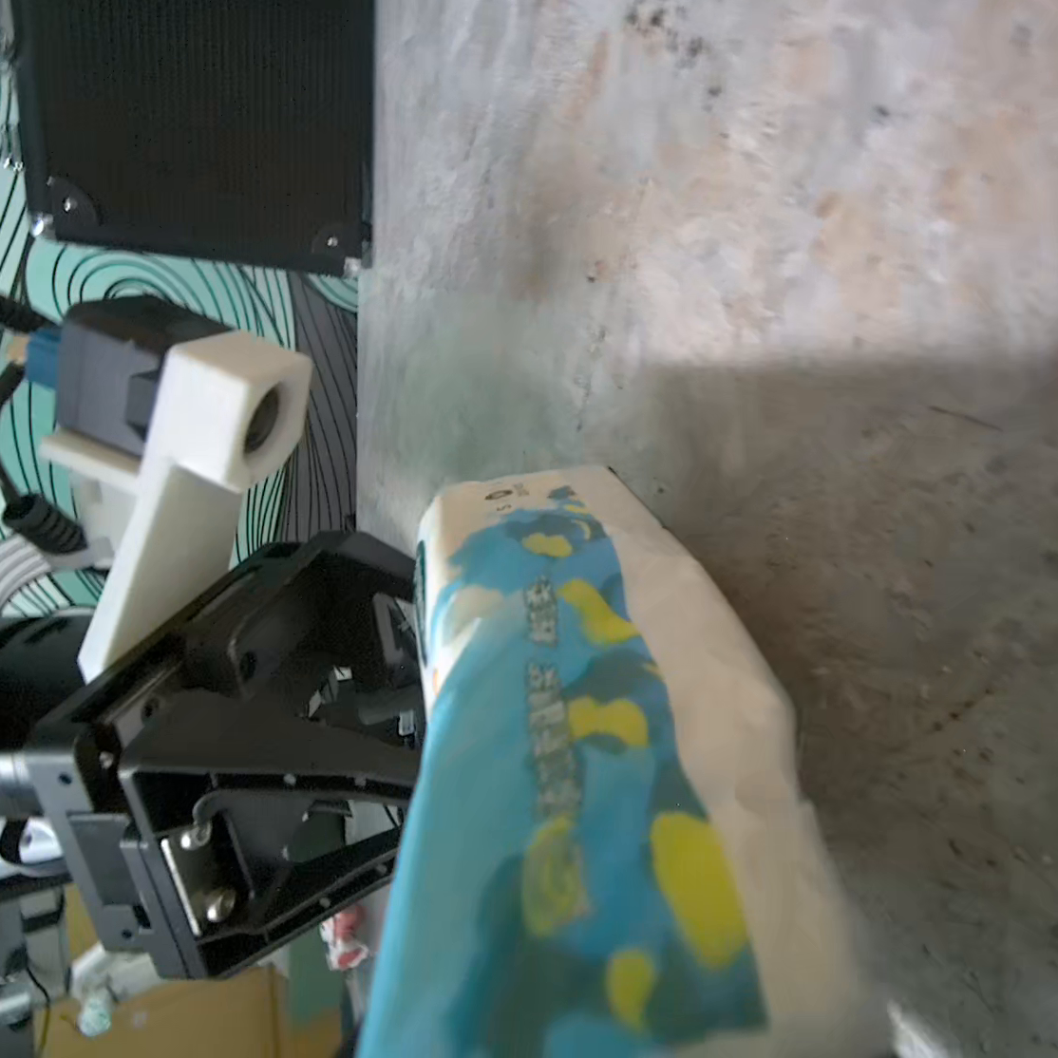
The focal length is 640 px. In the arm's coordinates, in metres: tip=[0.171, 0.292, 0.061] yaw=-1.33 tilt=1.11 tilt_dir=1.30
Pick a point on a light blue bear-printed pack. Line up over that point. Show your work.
Light blue bear-printed pack: at (707, 965)
Where the gripper would land: (866, 764)
Error right in the image ≈ 0.037 m (as if seen from straight overhead; perspective puts the point's pixel left of the landing spot)
Error up in the image ≈ 0.011 m (as if seen from straight overhead; perspective puts the point's pixel below the landing spot)
Image right, in the arm's axes = (cos(yaw), sin(yaw)) = (cos(-1.33), sin(-1.33)) = (0.238, -0.971)
Image up, in the arm's axes = (-sin(yaw), cos(yaw)) = (0.971, 0.238)
Move = error right × image right + error up × image up = 0.037 × (0.238, -0.971) + 0.011 × (0.971, 0.238) = (0.019, -0.033) m
New position = tip + move = (0.171, 0.292) + (0.019, -0.033) = (0.190, 0.259) m
Distance to move = √(0.019² + (-0.033)²) = 0.038 m
Already lined up (within 0.02 m)? 0.038 ≥ 0.02, so no
